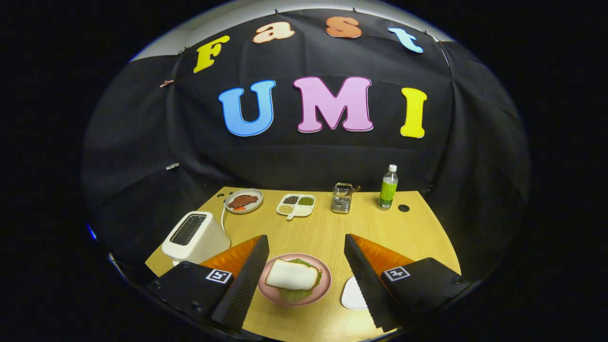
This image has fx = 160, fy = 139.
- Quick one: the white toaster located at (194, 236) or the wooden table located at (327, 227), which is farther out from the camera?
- the wooden table
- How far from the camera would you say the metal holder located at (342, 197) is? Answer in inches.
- 23.6 inches
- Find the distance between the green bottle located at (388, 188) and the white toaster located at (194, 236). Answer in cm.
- 66.2 centimetres
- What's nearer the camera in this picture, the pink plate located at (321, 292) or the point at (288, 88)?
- the pink plate located at (321, 292)
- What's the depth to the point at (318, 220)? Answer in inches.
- 22.7 inches
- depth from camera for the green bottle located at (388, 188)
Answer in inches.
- 21.2 inches
